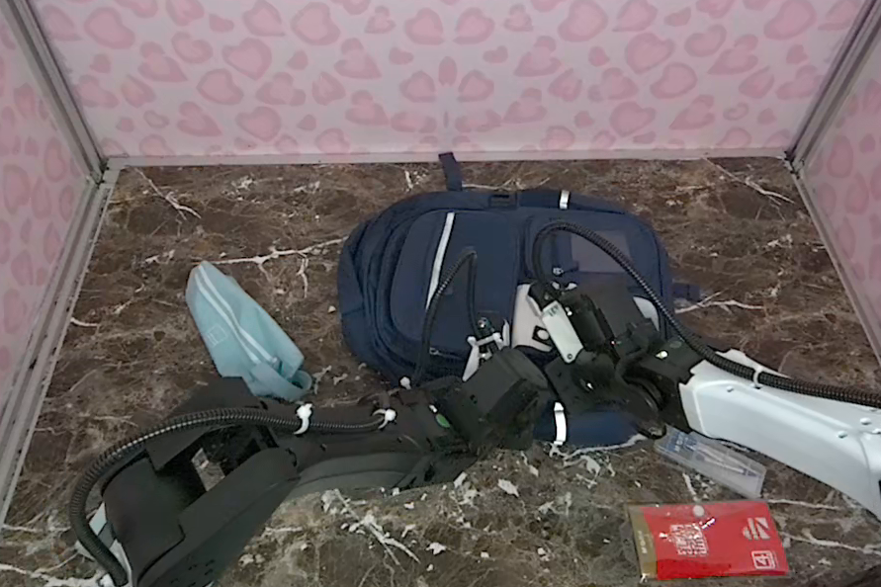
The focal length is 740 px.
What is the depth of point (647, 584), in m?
0.815
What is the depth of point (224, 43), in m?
1.096
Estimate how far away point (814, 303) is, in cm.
104.9
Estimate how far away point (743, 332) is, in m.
1.020
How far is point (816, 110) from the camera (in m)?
1.180
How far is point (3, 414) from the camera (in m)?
1.003
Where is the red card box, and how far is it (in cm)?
(673, 543), 83.5 cm
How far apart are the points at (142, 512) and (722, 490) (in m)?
0.690
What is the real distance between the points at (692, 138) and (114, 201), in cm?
96.2
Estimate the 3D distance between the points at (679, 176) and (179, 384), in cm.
83.4
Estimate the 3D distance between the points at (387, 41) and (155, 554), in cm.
80.2
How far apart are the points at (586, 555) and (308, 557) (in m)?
0.315
